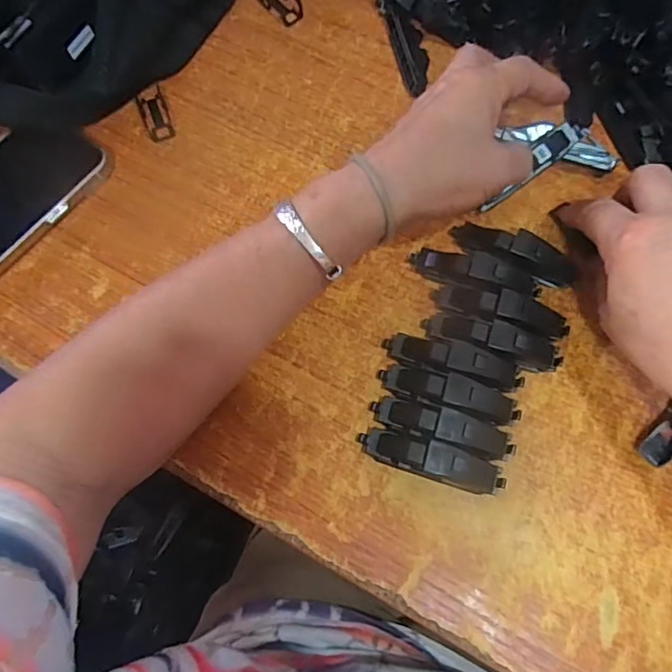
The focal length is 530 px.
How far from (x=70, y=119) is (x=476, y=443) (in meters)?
0.373

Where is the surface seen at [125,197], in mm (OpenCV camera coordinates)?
(-148, -97, 374)

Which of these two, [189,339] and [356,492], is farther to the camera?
[356,492]

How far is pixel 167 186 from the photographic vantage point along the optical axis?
0.375 meters

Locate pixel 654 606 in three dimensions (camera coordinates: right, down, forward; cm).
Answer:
(16.9, 14.4, 28.3)

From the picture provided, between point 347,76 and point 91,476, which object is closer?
point 91,476

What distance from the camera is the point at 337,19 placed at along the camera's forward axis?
41.9 cm

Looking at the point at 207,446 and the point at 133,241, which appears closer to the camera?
the point at 207,446

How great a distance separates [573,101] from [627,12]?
60mm

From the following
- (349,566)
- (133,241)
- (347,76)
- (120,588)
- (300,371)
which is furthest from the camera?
(120,588)

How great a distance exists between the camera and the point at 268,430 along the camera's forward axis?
318mm

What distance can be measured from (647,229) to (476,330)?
0.329ft

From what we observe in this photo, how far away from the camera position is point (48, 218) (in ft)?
1.175

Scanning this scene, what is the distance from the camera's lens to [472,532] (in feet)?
0.974

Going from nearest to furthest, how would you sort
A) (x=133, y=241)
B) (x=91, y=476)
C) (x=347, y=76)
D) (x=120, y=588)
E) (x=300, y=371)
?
(x=91, y=476), (x=300, y=371), (x=133, y=241), (x=347, y=76), (x=120, y=588)

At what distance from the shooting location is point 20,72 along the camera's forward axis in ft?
1.204

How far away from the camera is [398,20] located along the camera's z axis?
0.396 meters

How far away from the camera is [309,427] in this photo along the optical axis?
1.044 feet

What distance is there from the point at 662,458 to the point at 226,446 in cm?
25.0

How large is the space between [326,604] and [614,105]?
0.420 metres

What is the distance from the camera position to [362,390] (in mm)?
324

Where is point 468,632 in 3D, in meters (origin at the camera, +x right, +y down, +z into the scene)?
(0.070, 0.157, 0.281)

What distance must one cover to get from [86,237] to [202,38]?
183 mm
